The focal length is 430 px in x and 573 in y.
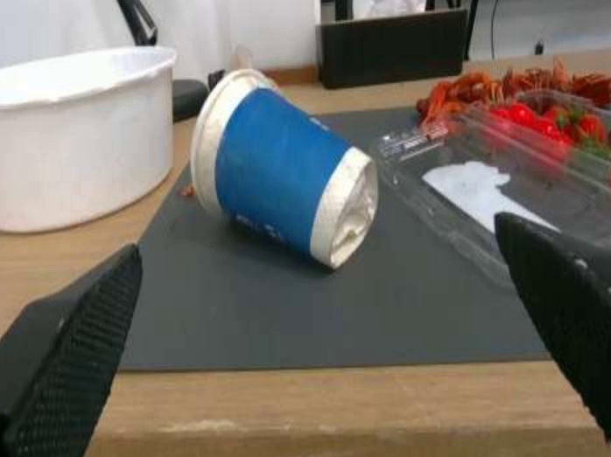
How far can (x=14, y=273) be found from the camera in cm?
30.6

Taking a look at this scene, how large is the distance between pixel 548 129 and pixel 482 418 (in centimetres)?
26.8

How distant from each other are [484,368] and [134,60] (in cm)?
44.2

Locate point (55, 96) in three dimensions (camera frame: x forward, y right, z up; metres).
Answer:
(0.305, -0.189, 0.075)

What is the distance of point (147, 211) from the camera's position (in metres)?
0.37

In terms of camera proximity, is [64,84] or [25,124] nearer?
[25,124]

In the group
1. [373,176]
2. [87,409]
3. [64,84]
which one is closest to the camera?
[87,409]

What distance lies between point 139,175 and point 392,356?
10.55 inches

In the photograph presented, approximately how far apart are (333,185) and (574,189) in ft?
0.60

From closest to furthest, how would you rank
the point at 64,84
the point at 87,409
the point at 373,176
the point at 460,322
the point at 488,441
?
the point at 87,409 < the point at 488,441 < the point at 460,322 < the point at 373,176 < the point at 64,84

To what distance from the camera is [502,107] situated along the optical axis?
1.380 ft

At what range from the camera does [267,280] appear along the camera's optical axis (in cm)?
27.6

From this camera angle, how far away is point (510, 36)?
259.3 centimetres

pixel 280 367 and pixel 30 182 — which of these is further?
pixel 30 182

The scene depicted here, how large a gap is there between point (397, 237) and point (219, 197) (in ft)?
0.42

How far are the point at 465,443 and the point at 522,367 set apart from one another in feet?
0.15

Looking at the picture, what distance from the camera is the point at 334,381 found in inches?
8.16

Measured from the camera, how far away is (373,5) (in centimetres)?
69.2

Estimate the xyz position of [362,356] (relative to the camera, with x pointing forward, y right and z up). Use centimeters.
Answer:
(21.9, 2.8, -4.9)

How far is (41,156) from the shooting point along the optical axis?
1.051 feet

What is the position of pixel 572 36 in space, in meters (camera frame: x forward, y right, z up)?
(2.603, 1.588, 0.866)

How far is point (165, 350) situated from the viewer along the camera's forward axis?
0.23 m

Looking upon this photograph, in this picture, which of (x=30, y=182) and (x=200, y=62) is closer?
(x=30, y=182)
